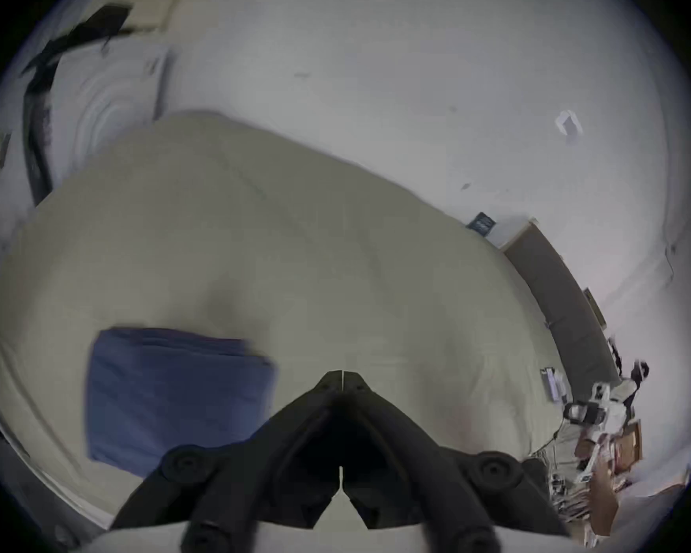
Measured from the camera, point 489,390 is 42 cm away.
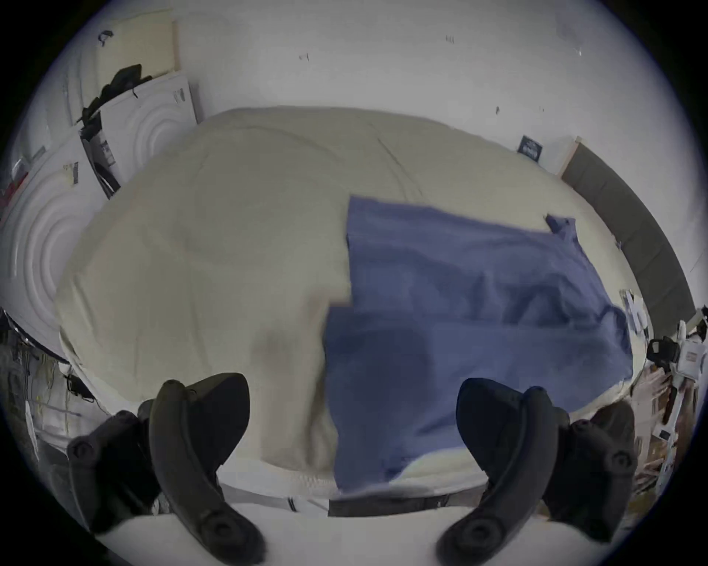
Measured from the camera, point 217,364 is 16 cm away.
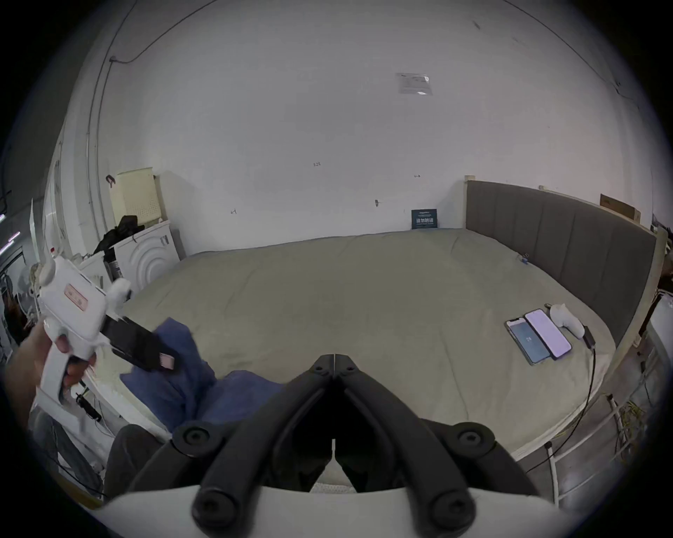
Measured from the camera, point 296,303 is 58 cm away.
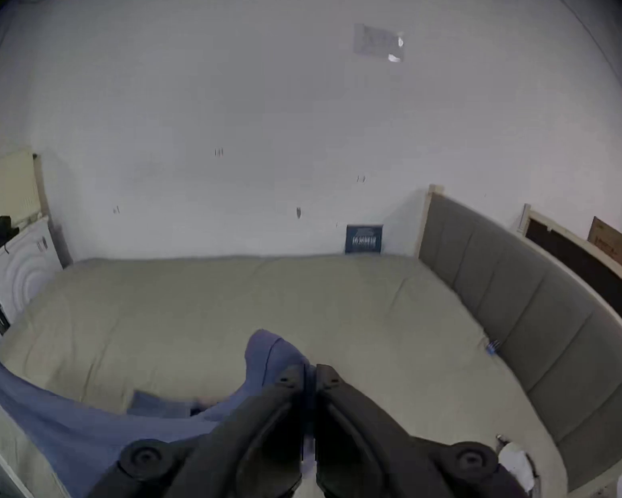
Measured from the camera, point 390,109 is 83 cm away.
